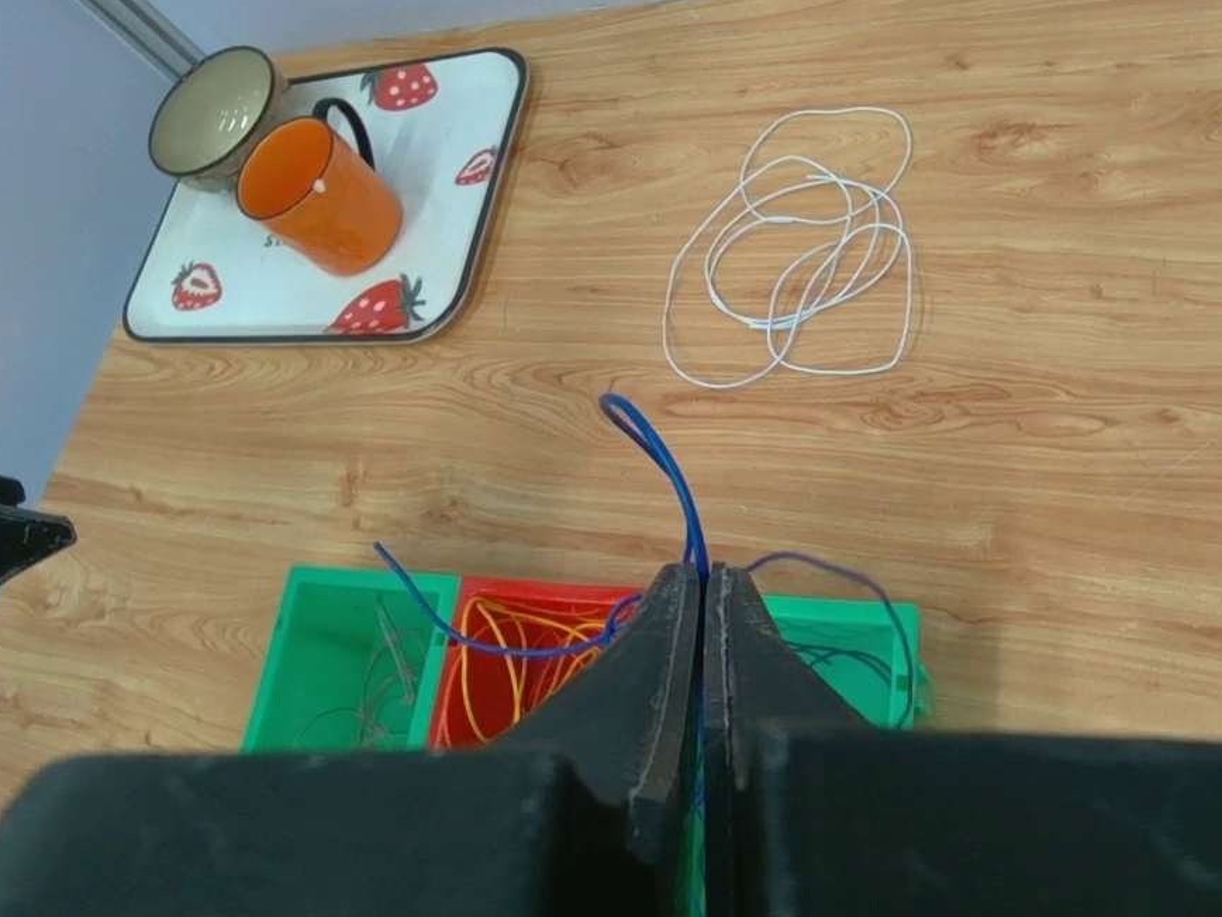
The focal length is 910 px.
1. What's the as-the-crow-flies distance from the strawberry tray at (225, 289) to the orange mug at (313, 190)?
Approximately 0.187 m.
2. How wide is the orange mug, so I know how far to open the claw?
Looks like 0.088 m.
